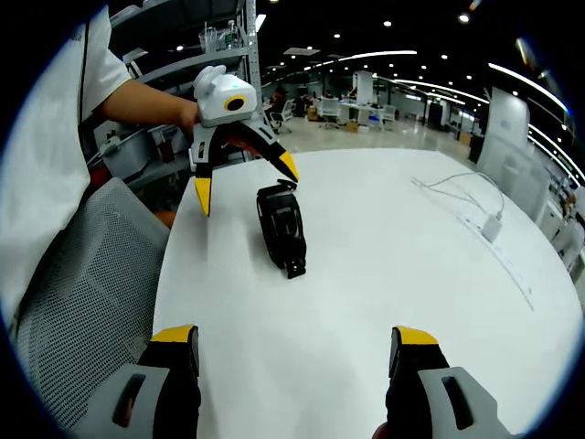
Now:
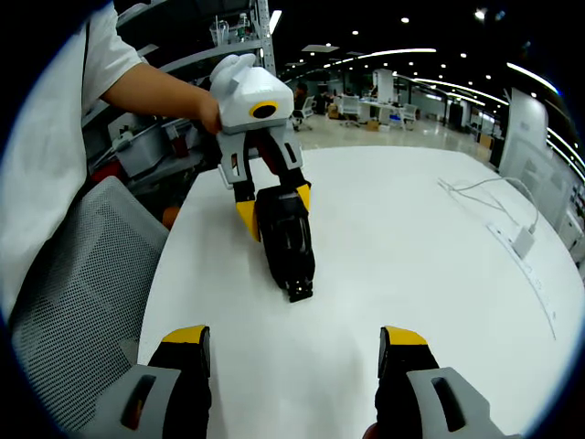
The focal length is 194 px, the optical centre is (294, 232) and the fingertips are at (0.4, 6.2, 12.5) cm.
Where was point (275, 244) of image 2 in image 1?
[274, 231]
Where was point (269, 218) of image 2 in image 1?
[269, 210]
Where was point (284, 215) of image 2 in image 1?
[282, 207]
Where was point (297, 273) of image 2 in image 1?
[292, 255]
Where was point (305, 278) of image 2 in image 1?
[299, 259]
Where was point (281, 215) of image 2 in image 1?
[279, 208]
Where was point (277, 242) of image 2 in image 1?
[276, 229]
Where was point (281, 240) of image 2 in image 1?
[281, 227]
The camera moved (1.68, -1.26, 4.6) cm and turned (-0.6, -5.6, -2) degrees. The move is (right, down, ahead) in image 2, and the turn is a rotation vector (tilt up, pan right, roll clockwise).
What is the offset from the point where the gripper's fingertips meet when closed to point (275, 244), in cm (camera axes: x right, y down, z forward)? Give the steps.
In image 1: (274, 231)
Lens distortion: small
With the camera's turn undone = (274, 231) rotated by (0.6, 5.6, 2) degrees = (293, 229)
Disparity in x = 293 − 275 = 18 px
Pixels from centre = 293 − 294 = -1 px
Depth = (focal length × move right − pixels from centre × move ahead) / disparity = (194 × 1.68 − (-1) × 4.6) / 18 = (325.92 − (-4.6)) / 18 = 330.52 / 18 = 18.4 cm
Right of the camera = (x − centre x) × depth / focal length = (275 − 294) × 18.4 / 194 = -1.8 cm
Down from the camera = (y − centre y) × depth / focal length = (244 − 232) × 18.4 / 194 = 1.1 cm
Offset = (right, down, depth) − fingertips = (-1.8, 1.1, 18.4) − (0.4, 6.2, 12.5) = (-2.2, -5.1, 5.9) cm
Is that point where the fingertips would close? no
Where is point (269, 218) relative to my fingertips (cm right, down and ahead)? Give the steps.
In image 1: (269, 210)
Lens distortion: small
With the camera's turn undone = (269, 210) rotated by (0.6, 5.6, 2) degrees = (289, 208)
Disparity in x = 289 − 269 = 20 px
Pixels from centre = 289 − 294 = -5 px
Depth = (focal length × move right − pixels from centre × move ahead) / disparity = (194 × 1.68 − (-5) × 4.6) / 20 = (325.92 − (-23)) / 20 = 348.92 / 20 = 17.4 cm
Right of the camera = (x − centre x) × depth / focal length = (269 − 294) × 17.4 / 194 = -2.2 cm
Down from the camera = (y − centre y) × depth / focal length = (218 − 232) × 17.4 / 194 = -1.3 cm
Offset = (right, down, depth) − fingertips = (-2.2, -1.3, 17.4) − (0.4, 6.2, 12.5) = (-2.6, -7.5, 4.9) cm
Is that point where the fingertips would close? no
